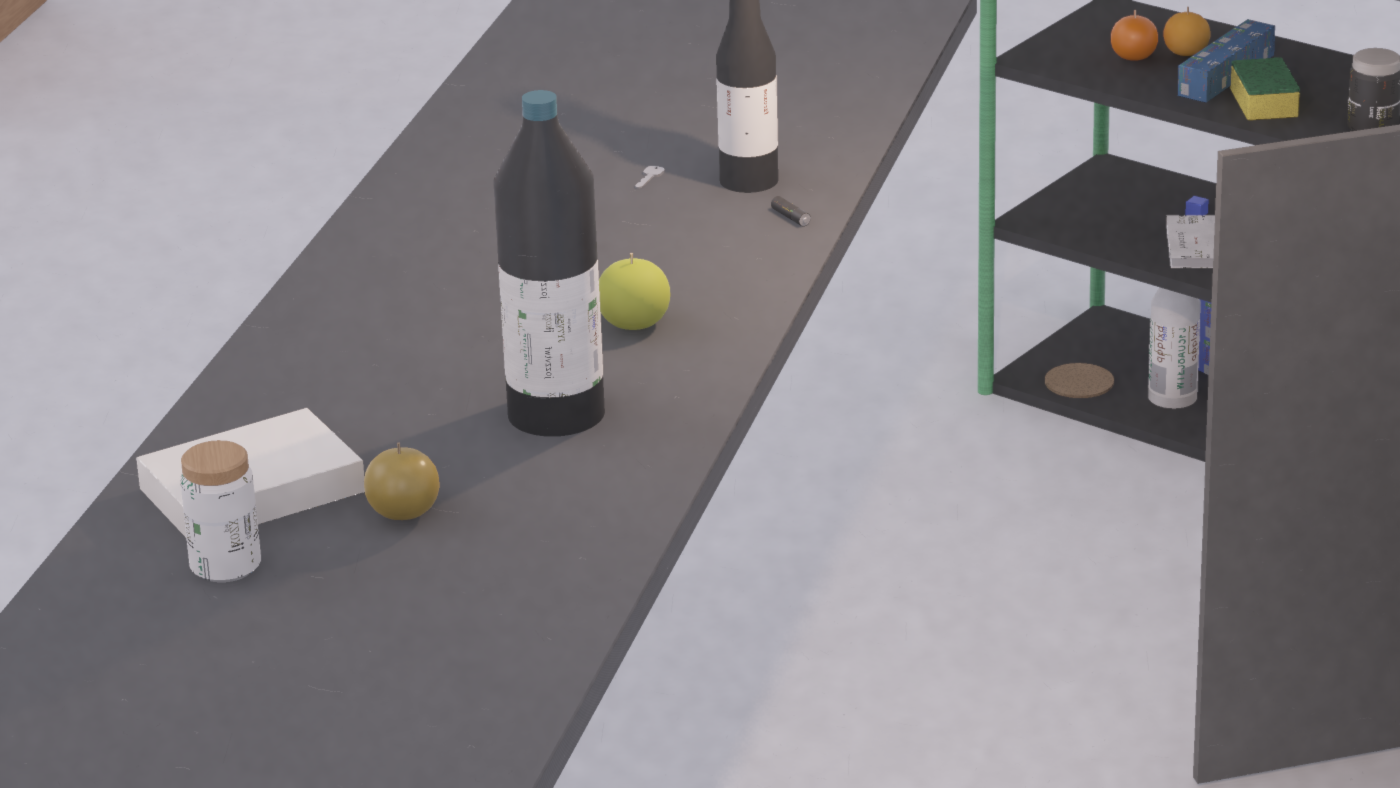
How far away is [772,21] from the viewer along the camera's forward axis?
4150mm

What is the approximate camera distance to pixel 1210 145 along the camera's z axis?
18.685 ft

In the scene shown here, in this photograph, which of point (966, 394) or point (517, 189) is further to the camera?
point (966, 394)

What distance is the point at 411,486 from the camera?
3161 mm

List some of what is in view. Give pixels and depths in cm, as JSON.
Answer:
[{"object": "battery", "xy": [790, 211], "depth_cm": 368.8}, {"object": "jar", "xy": [220, 511], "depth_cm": 307.4}]

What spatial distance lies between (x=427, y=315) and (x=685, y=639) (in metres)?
1.048

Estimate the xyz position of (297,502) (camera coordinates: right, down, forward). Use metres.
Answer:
(-0.348, 0.094, 3.207)

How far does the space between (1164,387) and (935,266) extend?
55.0 centimetres

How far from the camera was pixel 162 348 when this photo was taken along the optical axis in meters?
5.202

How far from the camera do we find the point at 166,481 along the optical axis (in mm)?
3201

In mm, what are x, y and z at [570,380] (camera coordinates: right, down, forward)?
(-115, -12, 3295)

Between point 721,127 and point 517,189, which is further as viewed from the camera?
point 721,127

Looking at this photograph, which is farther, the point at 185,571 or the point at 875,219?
the point at 875,219

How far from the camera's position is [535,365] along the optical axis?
3.287m

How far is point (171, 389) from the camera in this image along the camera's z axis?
16.711 ft

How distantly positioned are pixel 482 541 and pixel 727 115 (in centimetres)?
72.6

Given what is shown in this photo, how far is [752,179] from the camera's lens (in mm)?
3749

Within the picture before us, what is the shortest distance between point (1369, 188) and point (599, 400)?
0.984m
